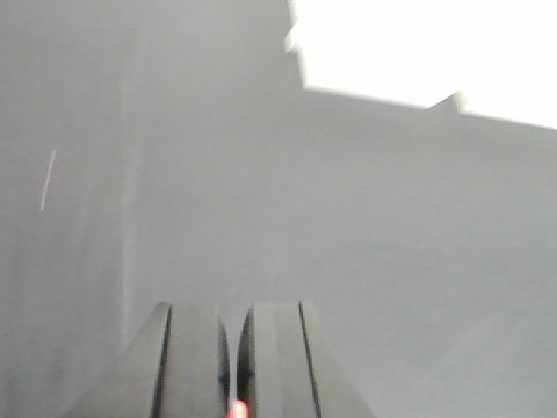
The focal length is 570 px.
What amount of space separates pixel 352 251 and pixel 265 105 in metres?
0.147

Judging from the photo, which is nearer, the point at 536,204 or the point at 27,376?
the point at 27,376

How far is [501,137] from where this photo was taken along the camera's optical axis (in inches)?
22.69

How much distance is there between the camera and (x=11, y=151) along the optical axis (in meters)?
0.382

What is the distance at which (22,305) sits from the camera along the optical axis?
0.331 meters

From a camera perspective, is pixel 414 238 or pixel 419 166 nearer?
pixel 414 238

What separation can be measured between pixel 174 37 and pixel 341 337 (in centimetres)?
29.0

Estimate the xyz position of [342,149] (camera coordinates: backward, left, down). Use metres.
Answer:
(-0.492, -0.055, -0.051)

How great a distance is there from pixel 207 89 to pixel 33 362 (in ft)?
0.842

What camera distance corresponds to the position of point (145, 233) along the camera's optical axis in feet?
1.264

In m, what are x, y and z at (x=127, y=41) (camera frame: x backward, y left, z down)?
(-0.476, 0.128, -0.142)

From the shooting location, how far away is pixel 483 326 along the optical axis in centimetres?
44.2

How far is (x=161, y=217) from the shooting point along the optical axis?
39.7 centimetres

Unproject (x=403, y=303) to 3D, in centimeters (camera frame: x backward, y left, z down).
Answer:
(-42.8, -9.0, 6.9)

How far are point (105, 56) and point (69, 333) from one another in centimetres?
23.6

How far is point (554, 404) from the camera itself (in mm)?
427

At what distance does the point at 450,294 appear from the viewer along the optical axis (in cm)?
44.8

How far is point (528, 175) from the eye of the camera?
0.558 metres

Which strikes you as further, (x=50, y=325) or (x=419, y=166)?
(x=419, y=166)

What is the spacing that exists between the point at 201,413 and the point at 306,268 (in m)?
0.335

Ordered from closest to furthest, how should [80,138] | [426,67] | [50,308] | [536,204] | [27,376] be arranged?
[27,376]
[50,308]
[80,138]
[426,67]
[536,204]

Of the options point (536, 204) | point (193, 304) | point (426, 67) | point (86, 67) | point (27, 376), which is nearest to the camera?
point (27, 376)

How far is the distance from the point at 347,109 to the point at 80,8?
24.8 cm
